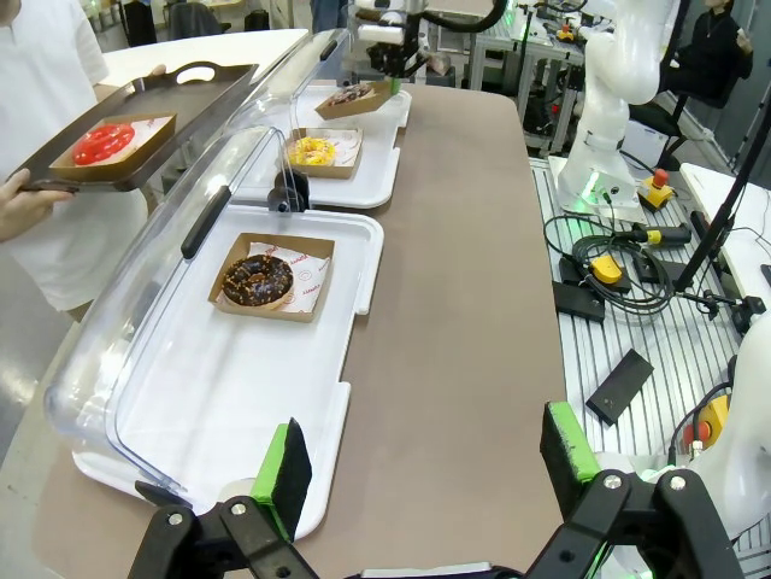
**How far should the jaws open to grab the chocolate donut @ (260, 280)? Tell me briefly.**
Something like 9.0 cm.

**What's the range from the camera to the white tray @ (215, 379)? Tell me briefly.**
That's 48.4 cm.

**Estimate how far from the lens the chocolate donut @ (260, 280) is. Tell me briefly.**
Roughly 55.1 cm from the viewpoint.

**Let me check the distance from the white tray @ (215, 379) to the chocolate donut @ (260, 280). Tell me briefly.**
About 14.2 cm, straight-line.

